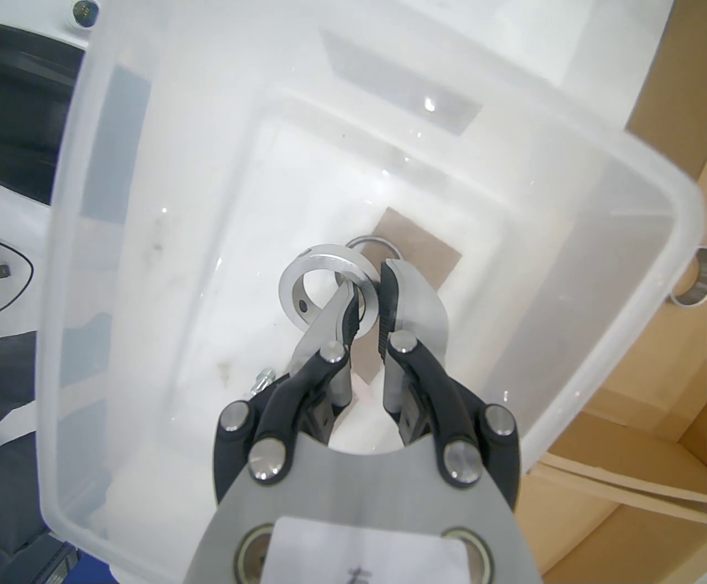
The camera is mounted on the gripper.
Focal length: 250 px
The scene depth at pixel column 148, row 382 is 19.7 centimeters.
The scene depth at pixel column 374, row 184 is 16.3 centimeters.
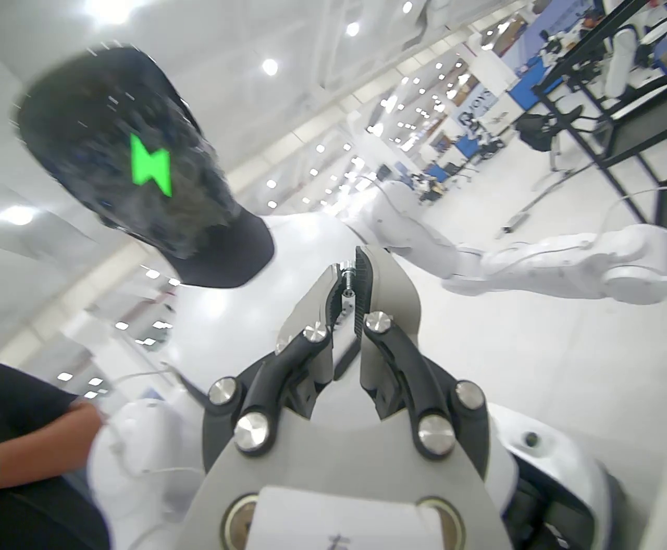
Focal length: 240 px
The scene depth at pixel column 402, row 390 is 6.9 centimeters.
The scene depth at pixel column 307, row 138 is 403.5 centimeters.
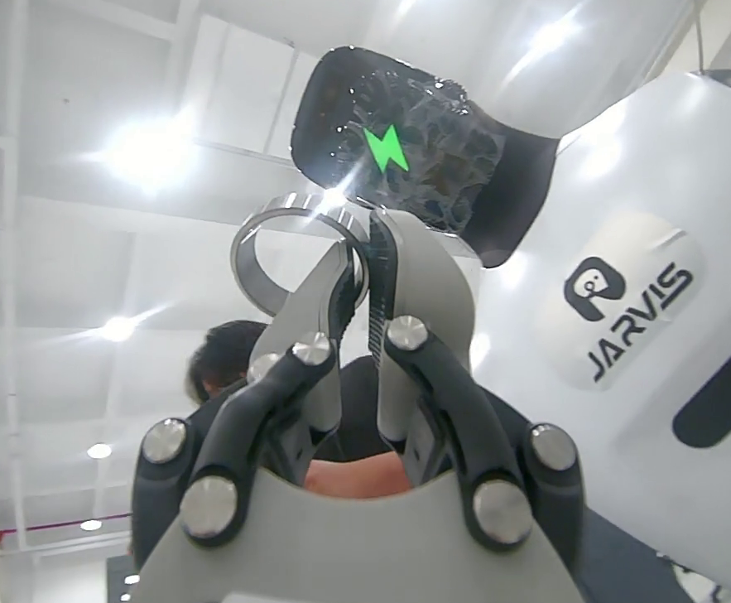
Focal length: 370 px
The scene depth at pixel column 608, row 200 is 23.2 centimeters.
The scene depth at pixel column 399, row 106 is 33.3 centimeters.
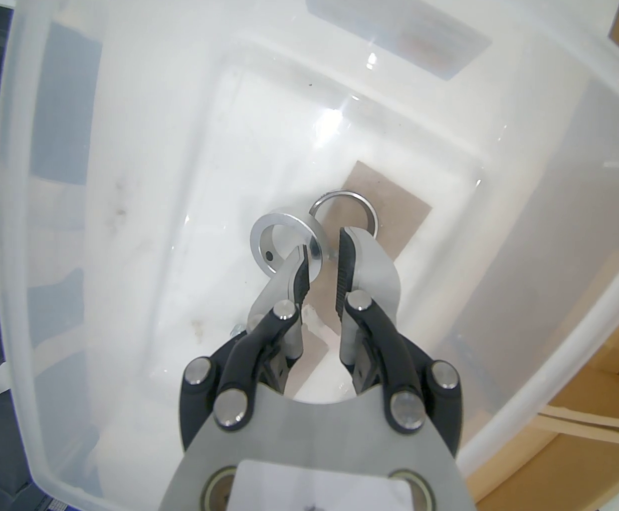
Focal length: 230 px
The scene depth at pixel column 495, row 238 is 15.5 centimeters.
The scene depth at pixel column 544, row 165 is 13.2 centimeters.
